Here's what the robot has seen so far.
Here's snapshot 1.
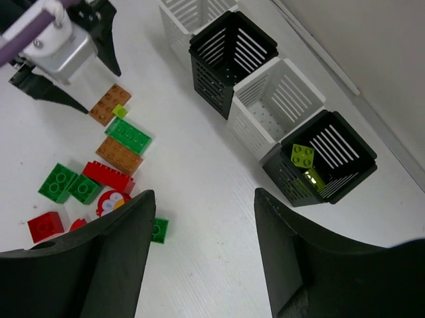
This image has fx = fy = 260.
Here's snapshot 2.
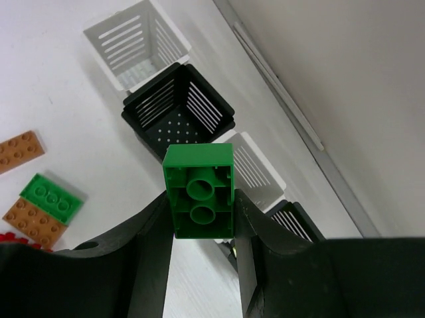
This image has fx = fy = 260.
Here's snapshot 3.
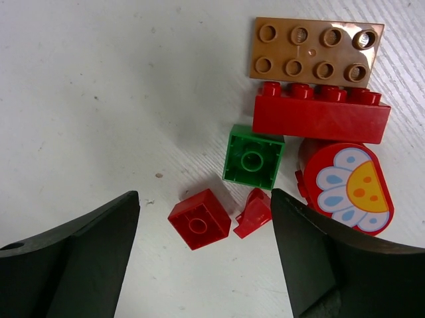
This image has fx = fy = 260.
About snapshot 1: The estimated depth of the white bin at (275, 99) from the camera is 38.0 cm.
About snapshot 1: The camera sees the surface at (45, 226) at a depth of 34.7 cm.
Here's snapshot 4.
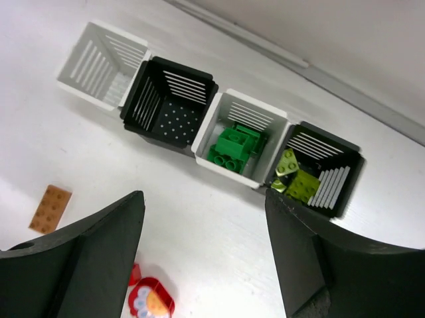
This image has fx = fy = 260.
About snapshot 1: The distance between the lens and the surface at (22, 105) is 40.6 cm.
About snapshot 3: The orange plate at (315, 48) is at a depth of 13.4 cm.
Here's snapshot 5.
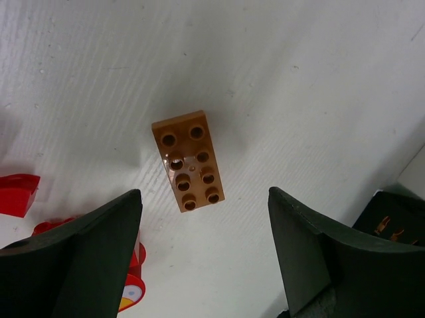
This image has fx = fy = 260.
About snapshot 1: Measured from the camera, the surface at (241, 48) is 36.5 cm away.
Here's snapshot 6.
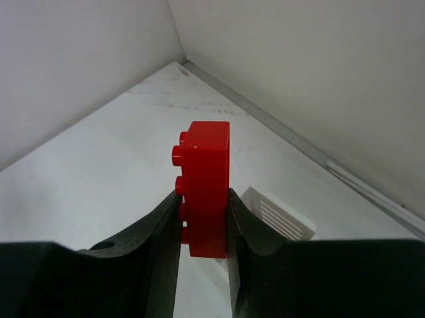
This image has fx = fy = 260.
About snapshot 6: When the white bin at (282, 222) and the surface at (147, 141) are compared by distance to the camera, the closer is the white bin at (282, 222).
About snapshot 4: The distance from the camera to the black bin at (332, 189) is 29.7 cm.
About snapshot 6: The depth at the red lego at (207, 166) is 11.4 cm.
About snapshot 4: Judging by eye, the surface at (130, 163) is 37.2 cm from the camera.
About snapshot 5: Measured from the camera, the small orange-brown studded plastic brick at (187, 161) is 15.8 cm away.
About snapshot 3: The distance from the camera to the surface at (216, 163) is 18.3 cm.
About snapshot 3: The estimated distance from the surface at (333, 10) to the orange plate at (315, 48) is 2.2 cm.
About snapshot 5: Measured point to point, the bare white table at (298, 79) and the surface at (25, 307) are 16.1 cm apart.
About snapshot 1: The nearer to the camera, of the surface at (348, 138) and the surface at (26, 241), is the surface at (348, 138).
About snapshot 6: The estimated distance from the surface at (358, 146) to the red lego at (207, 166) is 30.0 cm.
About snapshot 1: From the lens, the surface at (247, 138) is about 35.0 cm away.
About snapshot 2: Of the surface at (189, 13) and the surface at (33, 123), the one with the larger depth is the surface at (189, 13).
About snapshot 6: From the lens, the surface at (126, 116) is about 51.3 cm away.
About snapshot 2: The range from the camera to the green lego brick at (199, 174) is 12.5 cm.
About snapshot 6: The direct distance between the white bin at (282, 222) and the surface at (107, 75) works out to 45.3 cm.
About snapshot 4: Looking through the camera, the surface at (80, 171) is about 37.0 cm away.
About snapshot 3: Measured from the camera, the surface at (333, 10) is 13.5 cm away.
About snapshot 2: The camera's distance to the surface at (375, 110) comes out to 28.8 cm.
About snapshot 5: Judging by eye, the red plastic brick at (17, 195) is 14.1 cm from the camera.
